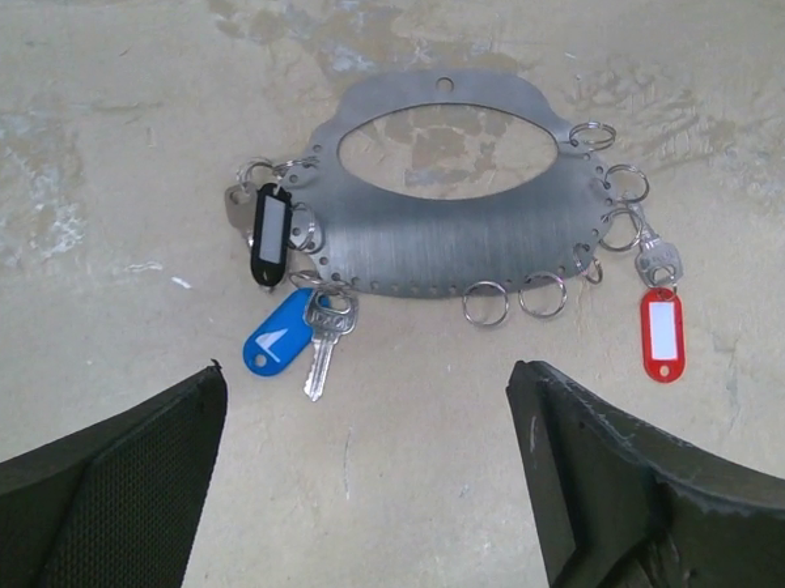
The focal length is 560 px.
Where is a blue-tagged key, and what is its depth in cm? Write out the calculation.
Pixel: (278, 340)
Edge pixels: (267, 317), (302, 350)
Apparent size = √((302 − 267)² + (350 − 317)²) = 48 px
Actual size ≈ 2.2 cm
Distance = focal length × actual size / apparent size = 560 × 2.2 / 48 = 25.7 cm
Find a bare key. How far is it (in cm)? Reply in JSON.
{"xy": [331, 320], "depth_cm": 27.2}
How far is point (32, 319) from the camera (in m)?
0.257
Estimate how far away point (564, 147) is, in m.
0.299
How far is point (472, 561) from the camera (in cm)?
26.8
